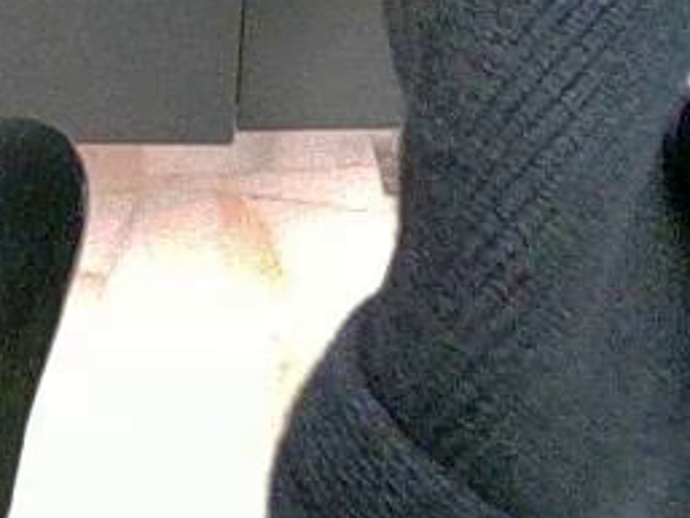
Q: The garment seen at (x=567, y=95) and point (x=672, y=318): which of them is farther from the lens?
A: Point (x=672, y=318)
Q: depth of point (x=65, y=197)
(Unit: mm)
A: Approx. 90 millimetres
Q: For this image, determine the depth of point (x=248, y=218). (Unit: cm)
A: Approx. 101.2 centimetres
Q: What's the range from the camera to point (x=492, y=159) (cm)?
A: Approx. 7.2 centimetres
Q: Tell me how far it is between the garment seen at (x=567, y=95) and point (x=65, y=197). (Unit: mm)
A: Approx. 42 millimetres
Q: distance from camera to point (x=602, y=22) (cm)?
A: Approx. 7.3 centimetres
